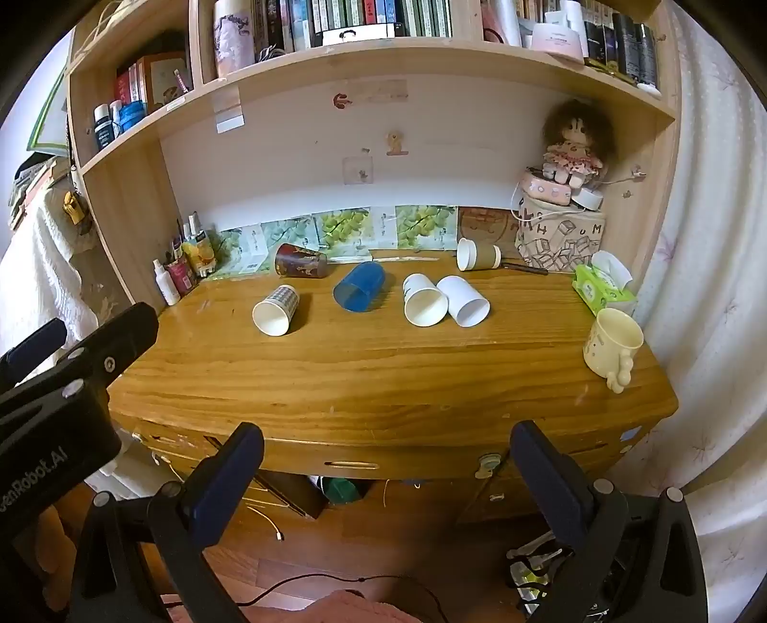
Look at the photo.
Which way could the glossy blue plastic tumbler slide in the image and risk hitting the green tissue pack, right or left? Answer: right
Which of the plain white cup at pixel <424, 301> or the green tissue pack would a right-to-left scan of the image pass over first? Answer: the green tissue pack
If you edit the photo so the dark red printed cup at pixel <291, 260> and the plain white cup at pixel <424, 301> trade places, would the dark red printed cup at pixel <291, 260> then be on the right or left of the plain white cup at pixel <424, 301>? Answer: right
